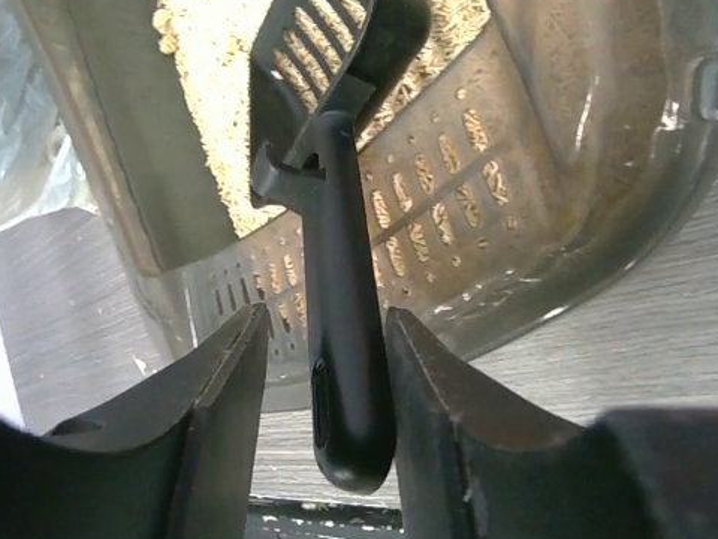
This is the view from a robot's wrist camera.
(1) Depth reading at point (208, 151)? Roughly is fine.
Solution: 326 mm
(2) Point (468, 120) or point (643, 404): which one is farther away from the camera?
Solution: Point (643, 404)
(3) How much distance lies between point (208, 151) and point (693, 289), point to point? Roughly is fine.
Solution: 245 mm
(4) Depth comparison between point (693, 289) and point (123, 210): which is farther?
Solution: Point (123, 210)
